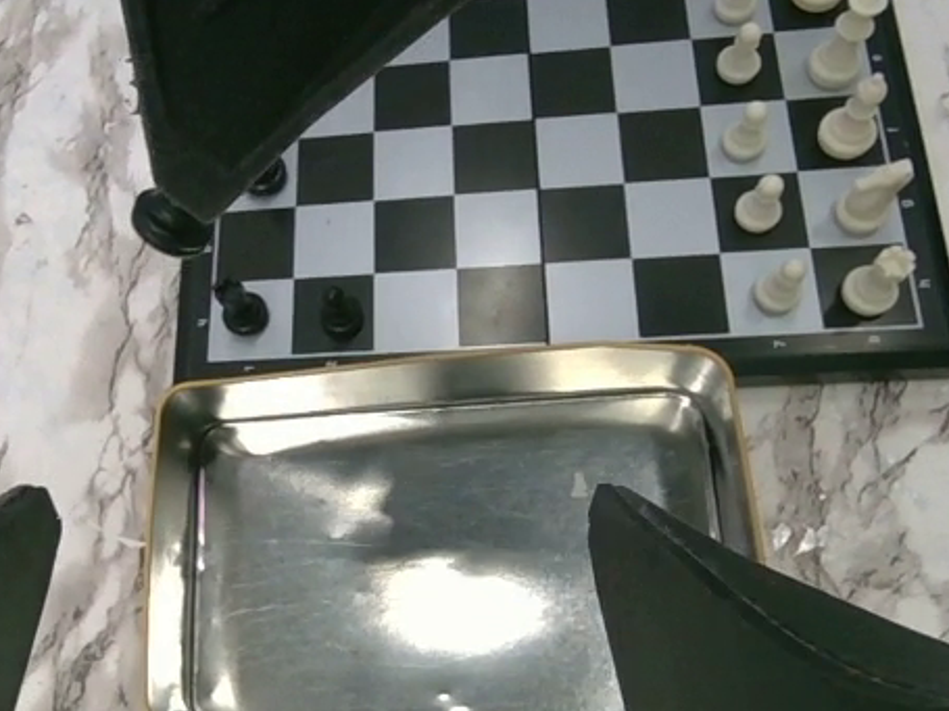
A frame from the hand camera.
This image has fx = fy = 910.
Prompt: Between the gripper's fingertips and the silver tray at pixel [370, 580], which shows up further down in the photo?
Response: the silver tray at pixel [370, 580]

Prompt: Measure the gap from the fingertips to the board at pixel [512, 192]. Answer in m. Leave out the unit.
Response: 0.23

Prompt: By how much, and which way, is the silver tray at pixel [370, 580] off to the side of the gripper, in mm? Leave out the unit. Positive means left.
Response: -10

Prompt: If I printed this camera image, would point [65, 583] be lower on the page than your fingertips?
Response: yes

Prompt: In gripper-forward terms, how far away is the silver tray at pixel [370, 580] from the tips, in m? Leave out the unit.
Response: 0.08

